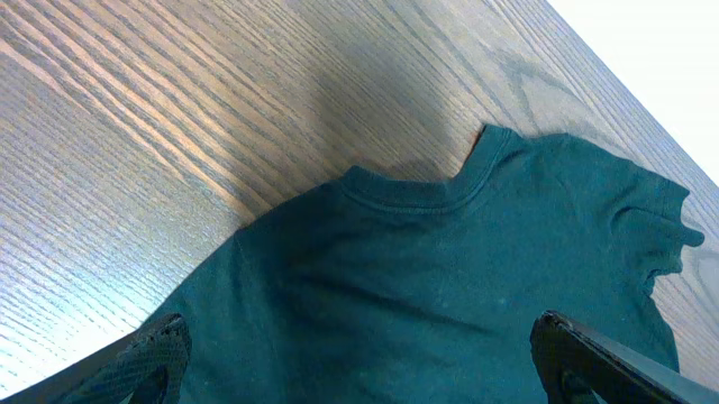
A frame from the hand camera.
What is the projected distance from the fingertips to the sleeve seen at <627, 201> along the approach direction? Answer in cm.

Around 25.5 cm

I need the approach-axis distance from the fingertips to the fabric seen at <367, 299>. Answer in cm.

Around 12.5 cm

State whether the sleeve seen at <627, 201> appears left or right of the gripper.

Right

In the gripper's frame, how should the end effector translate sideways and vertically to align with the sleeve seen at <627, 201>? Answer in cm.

26.5 cm right / 8.6 cm down

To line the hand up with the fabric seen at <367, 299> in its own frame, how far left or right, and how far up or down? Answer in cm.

0.4 cm right / 9.7 cm down

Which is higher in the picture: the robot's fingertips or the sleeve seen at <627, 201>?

The sleeve seen at <627, 201>

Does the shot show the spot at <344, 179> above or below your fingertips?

Above

